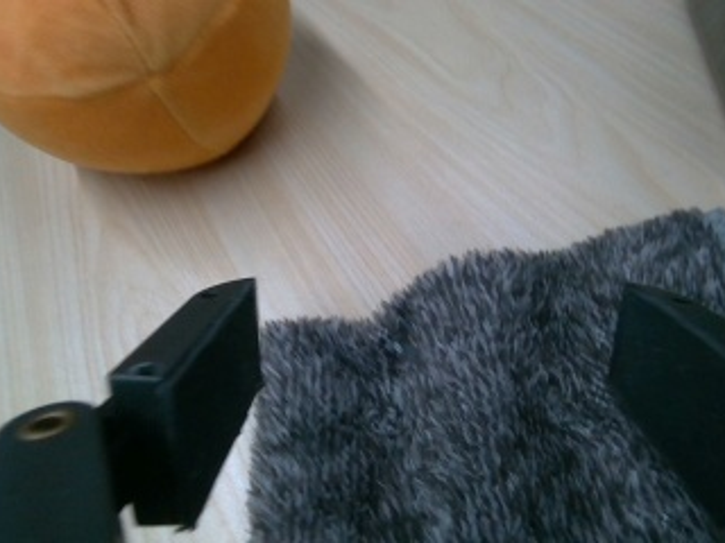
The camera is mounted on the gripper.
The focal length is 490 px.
How far away from the viewer does the plush at [112, 78] sit? -> I'd say 15.5cm.
How far away from the viewer does point [152, 478] sit? -> I'd say 6.6cm.
How far away from the viewer does the cloth at [497, 340] sit? -> I'd say 12.2cm.
How far away from the viewer does point [592, 385] sit? -> I'd say 11.4cm.
How far away from the viewer does point [279, 204] sit? -> I'd say 19.4cm.
How far away from the viewer does point [499, 234] sit? -> I'd say 17.0cm.
Along the viewing direction, how far away is point [551, 161]? -> The depth is 18.4cm.
